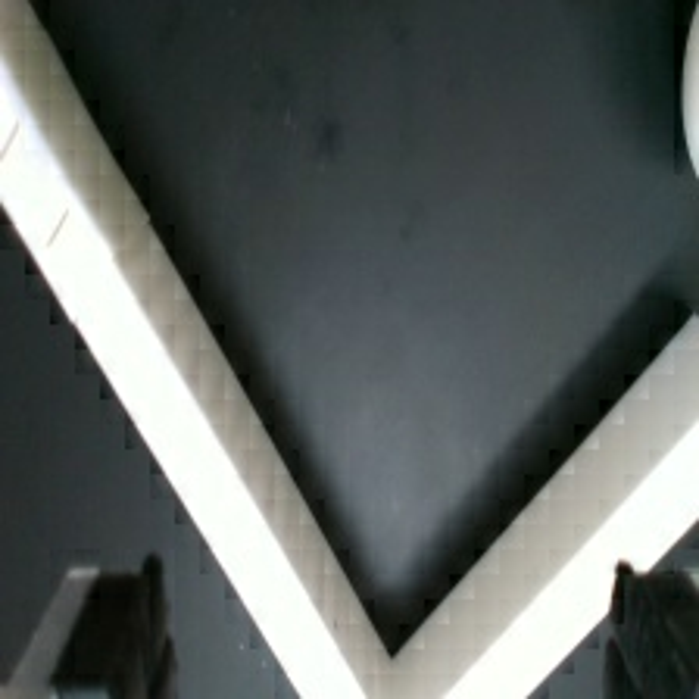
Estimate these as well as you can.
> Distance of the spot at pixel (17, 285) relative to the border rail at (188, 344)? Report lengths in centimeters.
7.6 cm.
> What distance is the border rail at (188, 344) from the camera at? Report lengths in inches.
7.2 in.
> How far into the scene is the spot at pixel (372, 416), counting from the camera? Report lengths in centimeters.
20.6 cm.
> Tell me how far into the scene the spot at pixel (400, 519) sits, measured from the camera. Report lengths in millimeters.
216 mm.
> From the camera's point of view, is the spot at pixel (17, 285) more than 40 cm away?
Nope.
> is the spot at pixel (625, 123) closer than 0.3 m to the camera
Yep.
